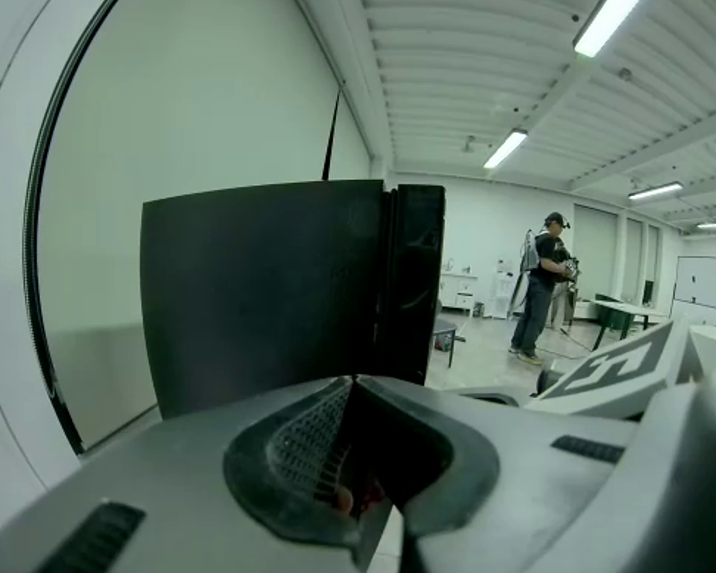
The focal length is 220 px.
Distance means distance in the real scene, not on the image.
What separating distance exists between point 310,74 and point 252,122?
0.76 meters

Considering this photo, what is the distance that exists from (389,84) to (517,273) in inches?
153.68

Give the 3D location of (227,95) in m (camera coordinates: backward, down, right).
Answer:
(-0.605, -0.735, -0.506)

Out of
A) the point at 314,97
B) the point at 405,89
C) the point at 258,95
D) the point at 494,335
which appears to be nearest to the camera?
the point at 258,95

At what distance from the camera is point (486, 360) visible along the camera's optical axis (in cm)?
220.0

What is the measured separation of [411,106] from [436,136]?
84.2 centimetres

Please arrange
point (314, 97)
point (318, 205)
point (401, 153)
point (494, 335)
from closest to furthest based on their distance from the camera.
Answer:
1. point (318, 205)
2. point (314, 97)
3. point (494, 335)
4. point (401, 153)

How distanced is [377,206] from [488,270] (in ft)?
14.85

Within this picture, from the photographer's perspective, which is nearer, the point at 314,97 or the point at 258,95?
the point at 258,95

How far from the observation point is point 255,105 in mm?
774

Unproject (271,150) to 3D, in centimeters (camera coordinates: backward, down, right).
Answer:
(-98.7, -70.0, -44.8)

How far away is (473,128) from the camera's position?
2.51 m

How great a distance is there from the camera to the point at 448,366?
6.662 ft

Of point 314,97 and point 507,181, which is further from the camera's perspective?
point 507,181

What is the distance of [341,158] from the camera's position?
6.477 feet

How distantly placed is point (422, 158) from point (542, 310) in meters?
3.31

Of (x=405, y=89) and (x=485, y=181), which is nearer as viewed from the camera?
(x=405, y=89)

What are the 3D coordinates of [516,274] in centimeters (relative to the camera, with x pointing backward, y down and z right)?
(-381.1, -18.5, 307.1)

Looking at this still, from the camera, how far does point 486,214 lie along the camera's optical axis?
3.88 metres

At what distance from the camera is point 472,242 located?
3965mm

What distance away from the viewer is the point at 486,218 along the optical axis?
388.6 cm

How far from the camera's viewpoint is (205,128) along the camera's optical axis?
572 mm

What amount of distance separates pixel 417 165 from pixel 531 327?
345.8cm
